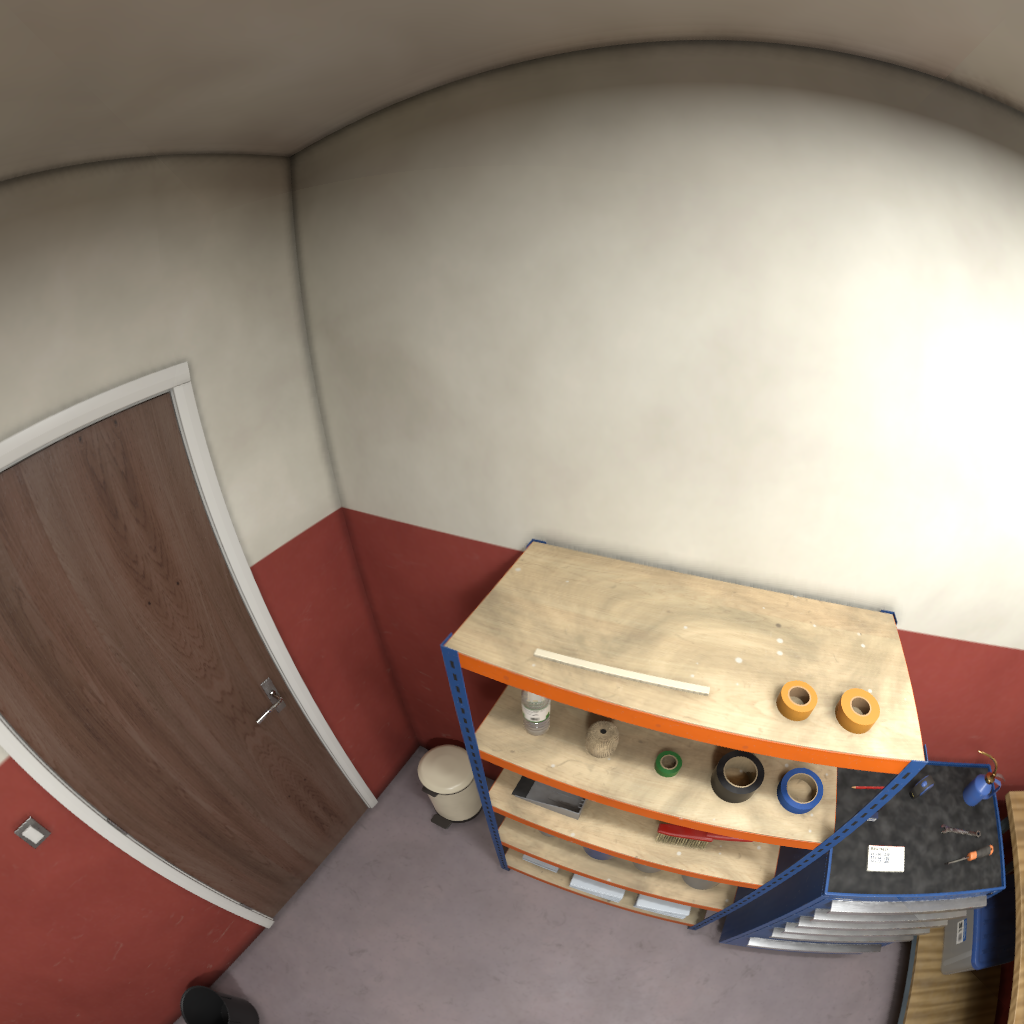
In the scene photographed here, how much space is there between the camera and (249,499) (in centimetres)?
108.1

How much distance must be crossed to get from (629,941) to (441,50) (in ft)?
8.93

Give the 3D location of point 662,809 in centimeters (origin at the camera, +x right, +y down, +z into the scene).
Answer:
(32.0, 63.2, 75.1)

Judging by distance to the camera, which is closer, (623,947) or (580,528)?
(580,528)

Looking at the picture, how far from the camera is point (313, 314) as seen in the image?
1091 mm

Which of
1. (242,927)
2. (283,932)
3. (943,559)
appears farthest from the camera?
(283,932)

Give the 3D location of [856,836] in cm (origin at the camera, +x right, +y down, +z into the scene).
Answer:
(90.2, 84.9, 67.4)

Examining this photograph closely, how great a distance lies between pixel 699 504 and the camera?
2.780 ft

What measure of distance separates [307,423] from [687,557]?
111.3 centimetres

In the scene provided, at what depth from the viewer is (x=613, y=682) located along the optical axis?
680 millimetres

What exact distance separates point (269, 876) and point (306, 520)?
4.944 ft

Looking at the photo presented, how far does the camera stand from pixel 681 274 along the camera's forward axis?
2.172 ft

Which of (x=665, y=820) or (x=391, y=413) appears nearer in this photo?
(x=665, y=820)

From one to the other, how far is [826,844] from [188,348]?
6.032 ft

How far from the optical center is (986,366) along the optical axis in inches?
16.78

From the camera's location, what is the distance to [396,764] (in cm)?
192.7

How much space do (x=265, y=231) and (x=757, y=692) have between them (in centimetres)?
154.8

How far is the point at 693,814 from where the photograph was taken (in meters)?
0.73

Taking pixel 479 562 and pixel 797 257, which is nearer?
pixel 797 257

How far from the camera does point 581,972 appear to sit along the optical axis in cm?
102.7

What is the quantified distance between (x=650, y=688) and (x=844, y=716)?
1.120ft

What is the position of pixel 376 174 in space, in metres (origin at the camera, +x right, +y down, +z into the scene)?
(-0.324, -0.808, 0.806)

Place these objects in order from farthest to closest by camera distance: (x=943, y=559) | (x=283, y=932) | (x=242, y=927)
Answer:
(x=283, y=932)
(x=242, y=927)
(x=943, y=559)
